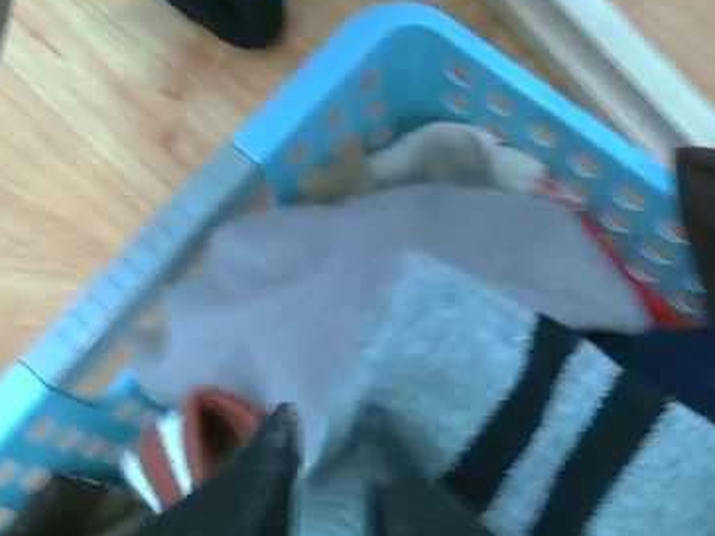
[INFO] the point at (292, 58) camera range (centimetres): 33.2
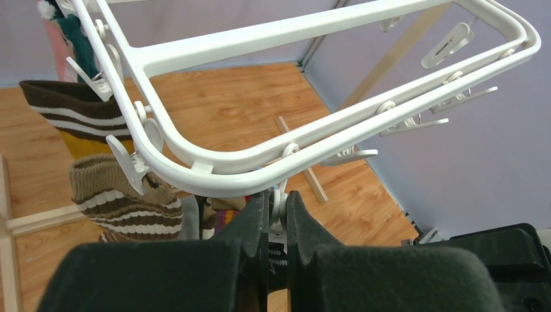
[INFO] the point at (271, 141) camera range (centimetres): 12.8
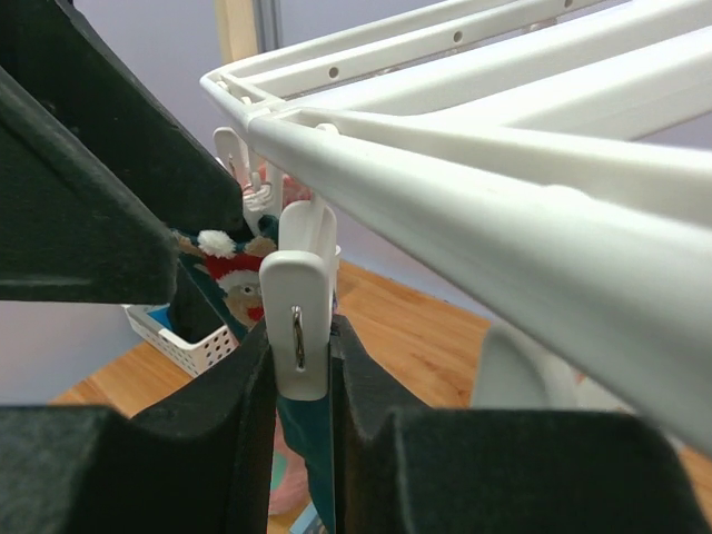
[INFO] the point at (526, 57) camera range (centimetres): 16.1
